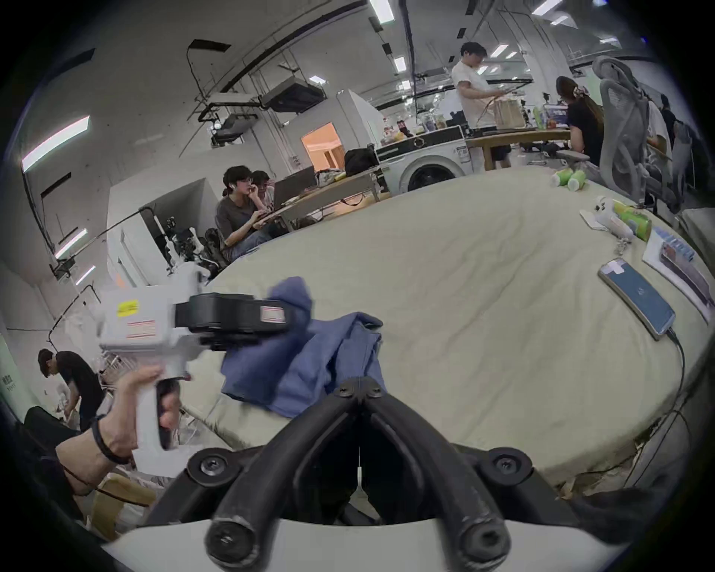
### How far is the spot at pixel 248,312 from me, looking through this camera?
19 centimeters.

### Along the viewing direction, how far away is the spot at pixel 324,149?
558 centimeters.

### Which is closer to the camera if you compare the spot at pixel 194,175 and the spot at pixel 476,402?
The spot at pixel 476,402.

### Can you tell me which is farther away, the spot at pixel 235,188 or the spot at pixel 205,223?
The spot at pixel 205,223.

